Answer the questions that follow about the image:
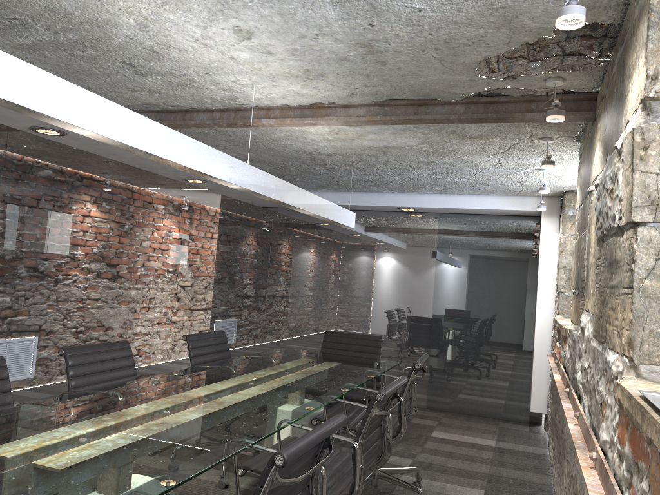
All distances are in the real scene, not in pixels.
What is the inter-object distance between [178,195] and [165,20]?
4.03 m

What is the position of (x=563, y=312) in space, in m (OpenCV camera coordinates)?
(1.97, 0.55, 4.81)

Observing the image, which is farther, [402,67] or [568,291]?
[568,291]

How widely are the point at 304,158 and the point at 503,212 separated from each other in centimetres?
223

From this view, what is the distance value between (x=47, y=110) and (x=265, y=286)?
510cm

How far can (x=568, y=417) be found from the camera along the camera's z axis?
221cm

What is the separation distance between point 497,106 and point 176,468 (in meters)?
2.10

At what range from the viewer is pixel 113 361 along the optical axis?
2.93m

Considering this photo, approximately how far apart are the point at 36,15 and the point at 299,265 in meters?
4.48

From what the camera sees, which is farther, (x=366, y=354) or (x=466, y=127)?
(x=366, y=354)

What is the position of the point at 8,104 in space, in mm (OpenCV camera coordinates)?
(-805, -359, 1429)

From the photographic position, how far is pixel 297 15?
1980mm

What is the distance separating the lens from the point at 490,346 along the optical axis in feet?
18.6

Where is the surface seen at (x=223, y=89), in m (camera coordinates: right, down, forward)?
(-0.53, -0.79, 2.85)

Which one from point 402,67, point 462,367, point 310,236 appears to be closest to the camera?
point 402,67

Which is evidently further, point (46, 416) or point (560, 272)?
point (560, 272)

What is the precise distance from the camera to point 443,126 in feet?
10.5

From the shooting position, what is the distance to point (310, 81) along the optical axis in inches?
104

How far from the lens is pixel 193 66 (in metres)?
2.55

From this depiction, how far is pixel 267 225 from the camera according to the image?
21.6 feet

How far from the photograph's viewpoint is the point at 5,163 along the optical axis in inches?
158

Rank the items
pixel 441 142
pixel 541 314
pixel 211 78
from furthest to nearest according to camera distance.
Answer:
pixel 541 314 → pixel 441 142 → pixel 211 78

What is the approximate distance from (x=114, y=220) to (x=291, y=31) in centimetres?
353
